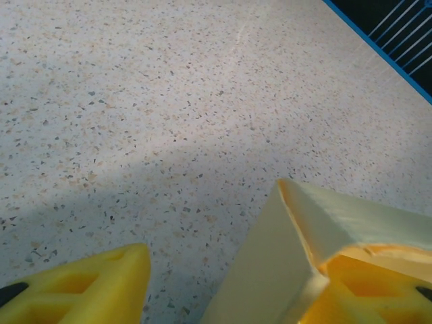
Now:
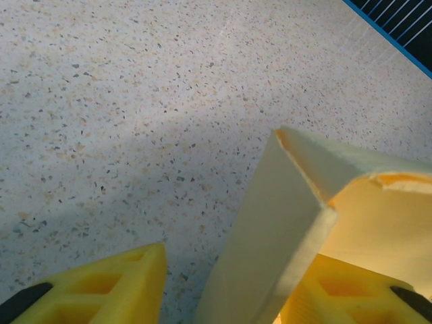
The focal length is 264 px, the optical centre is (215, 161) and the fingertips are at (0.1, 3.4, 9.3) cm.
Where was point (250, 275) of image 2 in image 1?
out of view
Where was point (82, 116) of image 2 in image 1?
[96, 144]
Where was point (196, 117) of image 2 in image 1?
[204, 146]
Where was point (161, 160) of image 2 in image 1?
[169, 191]
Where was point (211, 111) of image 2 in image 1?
[219, 141]
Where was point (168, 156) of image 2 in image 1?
[176, 186]
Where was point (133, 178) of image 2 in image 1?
[141, 208]
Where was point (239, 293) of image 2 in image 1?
out of view
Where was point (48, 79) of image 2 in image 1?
[65, 107]
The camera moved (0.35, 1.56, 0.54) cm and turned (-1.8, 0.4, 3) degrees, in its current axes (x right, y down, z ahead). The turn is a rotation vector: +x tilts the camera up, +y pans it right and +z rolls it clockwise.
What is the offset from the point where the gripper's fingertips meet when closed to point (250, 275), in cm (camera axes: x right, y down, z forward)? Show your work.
Same point in image 1: out of view, so can't triangulate
Depth ≈ 7.8 cm
Right of the camera = (x − centre x) × depth ÷ focal length = (250 − 215) × 7.8 ÷ 264 = 1.0 cm
Down from the camera = (y − centre y) × depth ÷ focal length = (275 − 161) × 7.8 ÷ 264 = 3.4 cm
Offset = (right, down, depth) − fingertips = (1.0, 3.4, 7.8) − (0.1, 3.4, 9.3) = (0.9, 0.0, -1.5) cm
Would the fingertips close on that exact spot? yes
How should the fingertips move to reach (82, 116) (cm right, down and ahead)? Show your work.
Same point in image 1: (96, 144)
Lens distortion: small
Without the rotation = (96, 144) rotated by (1.8, -0.4, -3) degrees = (93, 142)
Shift in y = 142 − 116 = 26 px
Pixels from centre = 142 − 161 = -19 px
Depth = (focal length × move down − pixels from centre × move ahead) ÷ shift = (264 × 1.56 − (-19) × 0.54) ÷ 26 = (411.84 − (-10.26)) ÷ 26 = 422.1 ÷ 26 = 16.2 cm
Right of the camera = (x − centre x) × depth ÷ focal length = (82 − 215) × 16.2 ÷ 264 = -8.2 cm
Down from the camera = (y − centre y) × depth ÷ focal length = (116 − 161) × 16.2 ÷ 264 = -2.8 cm
Offset = (right, down, depth) − fingertips = (-8.2, -2.8, 16.2) − (0.1, 3.4, 9.3) = (-8.3, -6.2, 6.9) cm
Would the fingertips close on that exact spot? no
